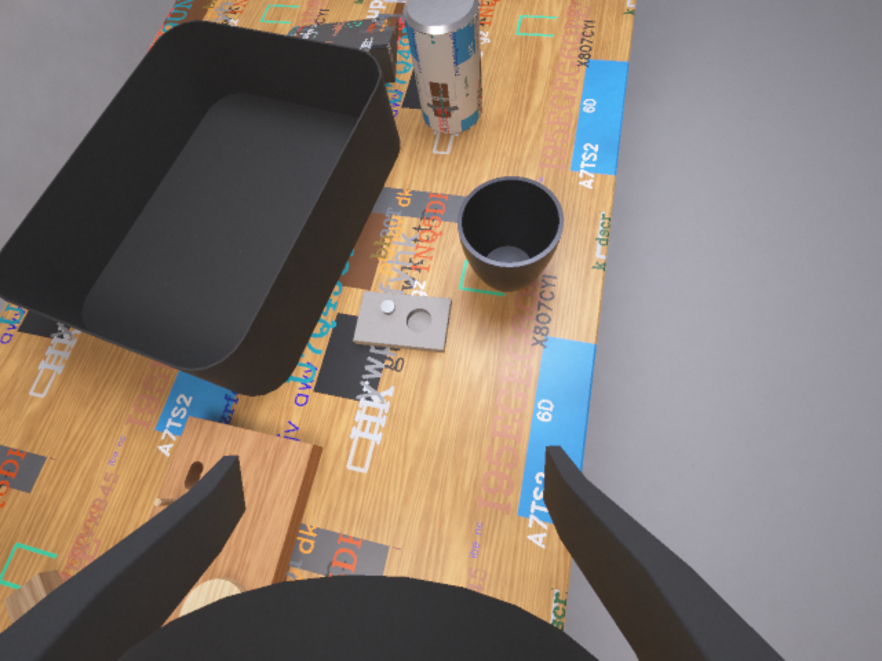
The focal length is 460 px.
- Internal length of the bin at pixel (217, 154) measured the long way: 12.8 in
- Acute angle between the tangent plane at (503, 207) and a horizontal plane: 81°
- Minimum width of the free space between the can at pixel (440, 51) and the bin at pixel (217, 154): 1.3 in
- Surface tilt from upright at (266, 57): 0°
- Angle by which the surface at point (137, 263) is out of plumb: 90°
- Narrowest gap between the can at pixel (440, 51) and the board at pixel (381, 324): 7.6 in
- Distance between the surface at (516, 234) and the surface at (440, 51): 6.8 in
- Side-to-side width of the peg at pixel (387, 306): 0.5 in
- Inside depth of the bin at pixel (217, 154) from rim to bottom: 3.5 in
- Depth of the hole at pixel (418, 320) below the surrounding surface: 0.3 in
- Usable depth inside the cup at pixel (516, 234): 3.1 in
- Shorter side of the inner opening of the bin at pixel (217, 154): 9.8 in
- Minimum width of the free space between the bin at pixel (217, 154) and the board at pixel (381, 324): 1.3 in
